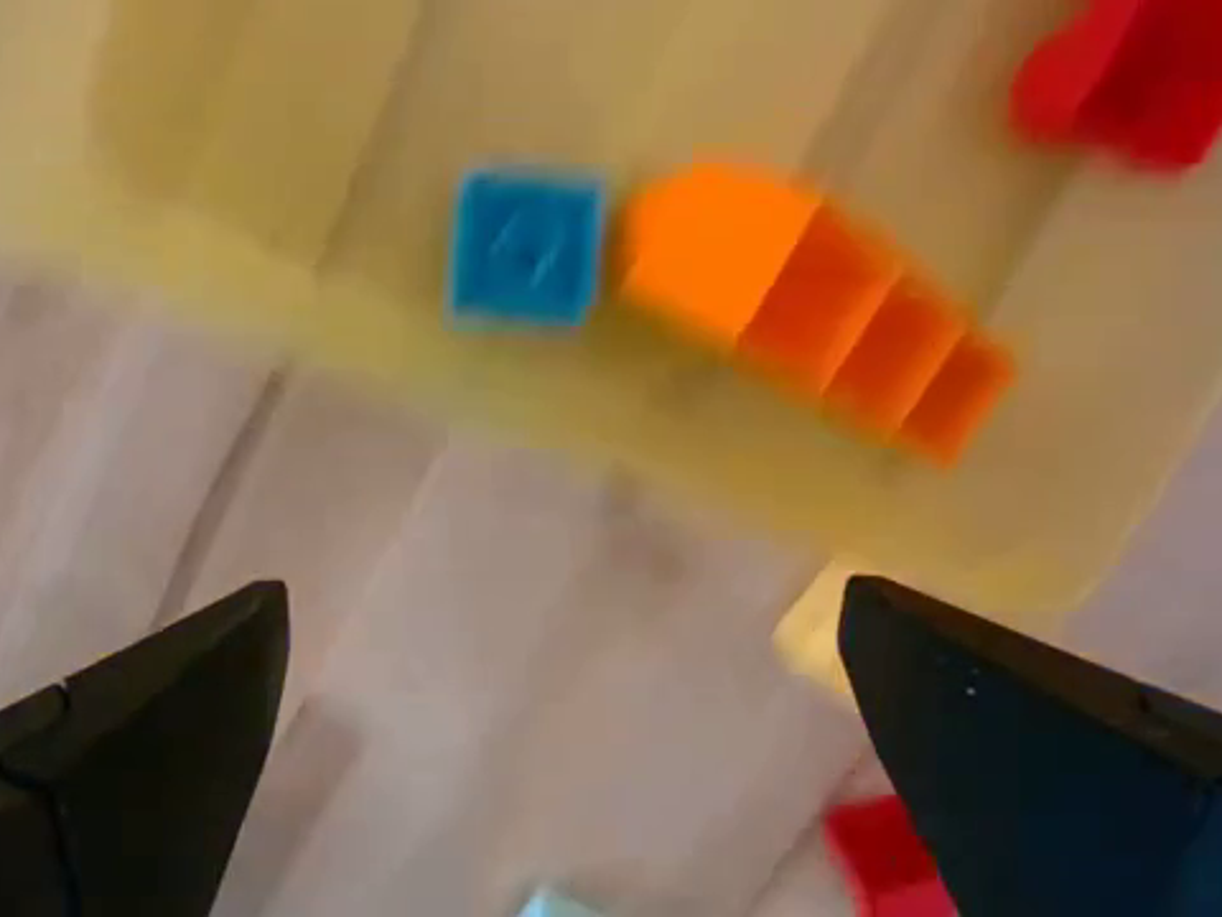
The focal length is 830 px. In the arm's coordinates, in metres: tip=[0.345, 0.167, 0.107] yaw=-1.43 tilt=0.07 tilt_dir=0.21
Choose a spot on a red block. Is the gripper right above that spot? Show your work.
Red block: at (1136, 80)
Going straight down, the gripper lands at: (537, 413)
Gap right in the picture ~ 0.123 m
Gap up in the picture ~ 0.078 m
Picture right, in the arm's axes = (cos(yaw), sin(yaw)) = (cos(-1.43), sin(-1.43)) = (0.140, -0.990)
Picture up, in the arm's axes = (-sin(yaw), cos(yaw)) = (0.990, 0.140)
Move = gap right * picture right + gap up * picture up = 0.123 * (0.140, -0.990) + 0.078 * (0.990, 0.140) = (0.094, -0.111) m
Target = tip + move = (0.345, 0.167) + (0.094, -0.111) = (0.439, 0.056) m
Distance to move = sqrt(0.094**2 + (-0.111)**2) = 0.145 m
Lined up (within 0.02 m)? 0.145 >= 0.02, so no
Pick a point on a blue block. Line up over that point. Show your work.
Blue block: at (525, 258)
Going straight down, the gripper lands at: (537, 413)
Gap right in the picture ~ -0.004 m
Gap up in the picture ~ 0.042 m
Picture right, in the arm's axes = (cos(yaw), sin(yaw)) = (cos(-1.43), sin(-1.43)) = (0.140, -0.990)
Picture up, in the arm's axes = (-sin(yaw), cos(yaw)) = (0.990, 0.140)
Move = gap right * picture right + gap up * picture up = -0.004 * (0.140, -0.990) + 0.042 * (0.990, 0.140) = (0.041, 0.010) m
Target = tip + move = (0.345, 0.167) + (0.041, 0.010) = (0.386, 0.177) m
Distance to move = sqrt(0.041**2 + 0.010**2) = 0.042 m
Lined up before the move (within 0.02 m)? 0.042 >= 0.02, so no
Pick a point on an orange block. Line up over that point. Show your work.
Orange block: at (966, 390)
Going straight down, the gripper lands at: (537, 413)
Gap right in the picture ~ 0.093 m
Gap up in the picture ~ 0.014 m
Picture right, in the arm's axes = (cos(yaw), sin(yaw)) = (cos(-1.43), sin(-1.43)) = (0.140, -0.990)
Picture up, in the arm's axes = (-sin(yaw), cos(yaw)) = (0.990, 0.140)
Move = gap right * picture right + gap up * picture up = 0.093 * (0.140, -0.990) + 0.014 * (0.990, 0.140) = (0.027, -0.090) m
Target = tip + move = (0.345, 0.167) + (0.027, -0.090) = (0.372, 0.077) m
Distance to move = sqrt(0.027**2 + (-0.090)**2) = 0.094 m
Lined up before the move (within 0.02 m)? 0.094 >= 0.02, so no
